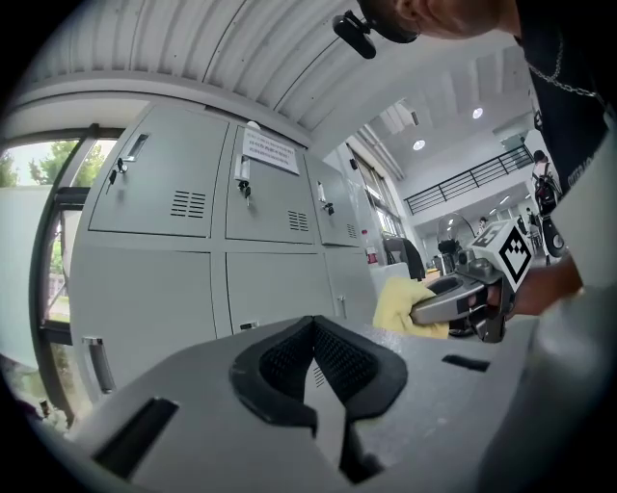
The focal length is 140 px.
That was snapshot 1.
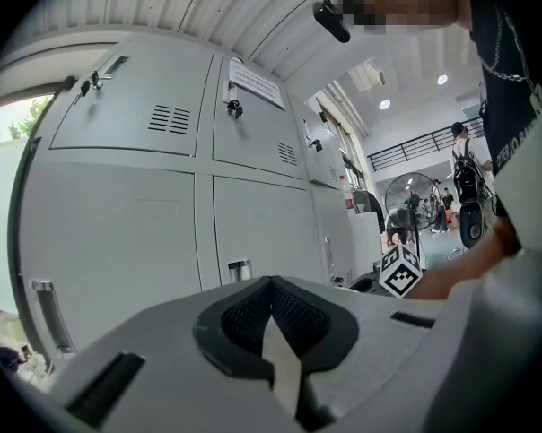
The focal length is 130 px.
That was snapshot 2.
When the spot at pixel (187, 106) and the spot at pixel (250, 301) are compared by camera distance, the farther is the spot at pixel (187, 106).
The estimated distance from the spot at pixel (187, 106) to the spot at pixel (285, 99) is 0.409 metres.
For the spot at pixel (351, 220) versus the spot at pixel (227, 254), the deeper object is the spot at pixel (351, 220).
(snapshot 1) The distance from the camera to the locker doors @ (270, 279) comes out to 0.329 metres.
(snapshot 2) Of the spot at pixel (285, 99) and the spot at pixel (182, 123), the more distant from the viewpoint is the spot at pixel (285, 99).
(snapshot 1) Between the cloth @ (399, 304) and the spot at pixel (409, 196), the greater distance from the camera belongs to the spot at pixel (409, 196).
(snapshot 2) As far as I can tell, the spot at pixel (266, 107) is 0.344 metres from the camera.
